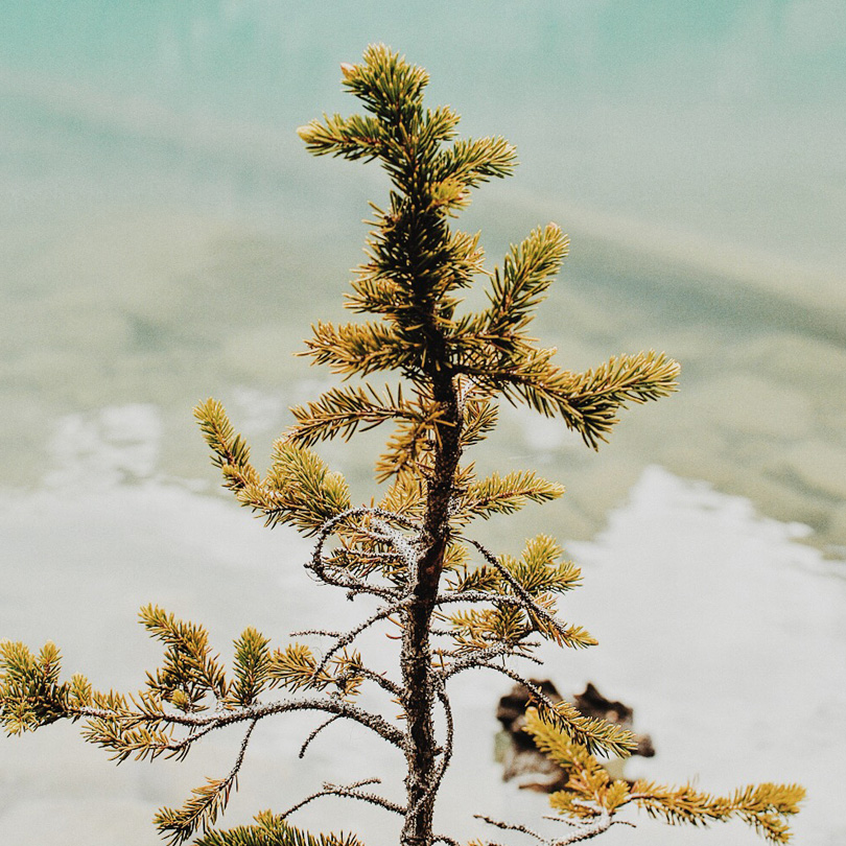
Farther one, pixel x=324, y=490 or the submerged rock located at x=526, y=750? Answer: The submerged rock located at x=526, y=750
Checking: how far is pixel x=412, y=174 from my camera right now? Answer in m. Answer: About 0.925 meters
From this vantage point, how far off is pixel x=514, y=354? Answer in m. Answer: About 0.972 meters
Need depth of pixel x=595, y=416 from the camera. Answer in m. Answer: About 0.964 meters
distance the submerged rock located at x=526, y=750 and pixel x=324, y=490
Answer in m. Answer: About 0.738 meters
